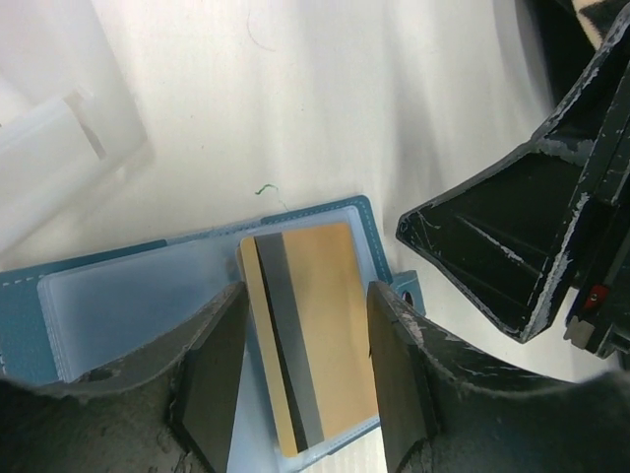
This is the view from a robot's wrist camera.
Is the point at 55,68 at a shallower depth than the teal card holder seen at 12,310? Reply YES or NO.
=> NO
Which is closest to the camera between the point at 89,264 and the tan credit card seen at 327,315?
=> the point at 89,264
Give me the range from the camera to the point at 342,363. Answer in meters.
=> roughly 0.18 meters
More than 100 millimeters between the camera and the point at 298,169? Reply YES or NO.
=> YES
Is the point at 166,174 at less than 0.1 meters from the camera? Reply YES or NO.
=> NO
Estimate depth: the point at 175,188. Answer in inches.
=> roughly 7 inches
